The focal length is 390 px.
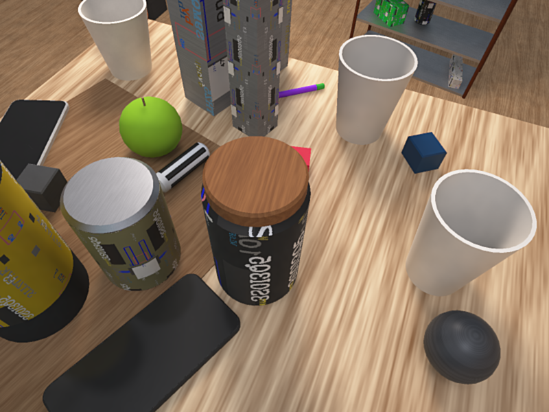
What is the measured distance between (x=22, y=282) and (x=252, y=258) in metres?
0.17

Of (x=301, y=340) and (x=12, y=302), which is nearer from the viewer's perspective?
(x=12, y=302)

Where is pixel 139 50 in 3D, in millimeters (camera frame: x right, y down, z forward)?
(-179, -207, 521)

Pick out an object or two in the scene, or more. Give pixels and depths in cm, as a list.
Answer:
- phone (148, 353): 32.7 cm
- can (123, 222): 28.3 cm
- jar (256, 216): 24.6 cm
- cup (121, 36): 49.1 cm

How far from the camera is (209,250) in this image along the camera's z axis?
0.40m

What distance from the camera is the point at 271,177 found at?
0.864 ft

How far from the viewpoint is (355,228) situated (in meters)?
0.42

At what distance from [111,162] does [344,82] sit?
0.842 feet

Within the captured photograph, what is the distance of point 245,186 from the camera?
0.847 ft

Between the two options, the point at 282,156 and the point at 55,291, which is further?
the point at 55,291

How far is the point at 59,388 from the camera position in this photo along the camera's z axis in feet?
1.02

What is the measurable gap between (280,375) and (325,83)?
39.9cm

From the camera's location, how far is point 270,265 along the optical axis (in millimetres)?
296

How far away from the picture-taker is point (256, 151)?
0.28 meters

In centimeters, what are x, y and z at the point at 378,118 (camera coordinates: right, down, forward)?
(11.9, -10.1, 45.0)

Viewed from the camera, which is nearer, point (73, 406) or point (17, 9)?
point (73, 406)

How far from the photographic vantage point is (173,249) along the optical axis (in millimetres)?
358

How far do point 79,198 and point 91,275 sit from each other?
0.373 ft
